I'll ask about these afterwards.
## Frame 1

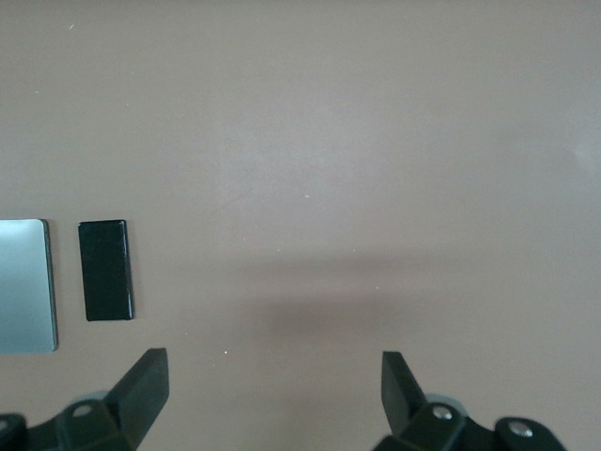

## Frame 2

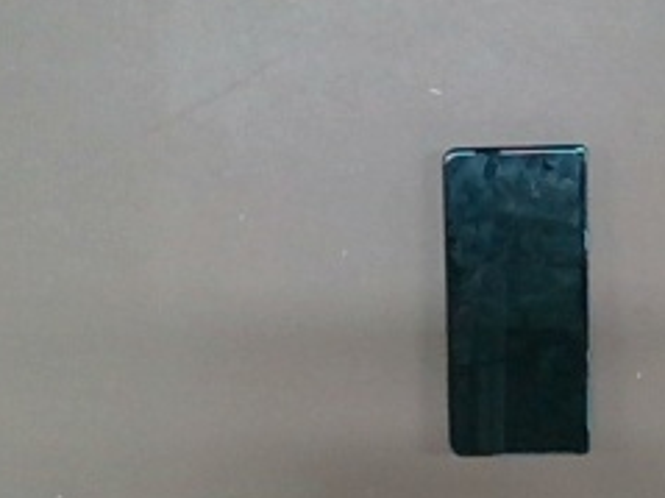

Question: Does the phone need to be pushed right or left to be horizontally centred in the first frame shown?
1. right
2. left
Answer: 1

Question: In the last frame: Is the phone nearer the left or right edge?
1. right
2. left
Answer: 1

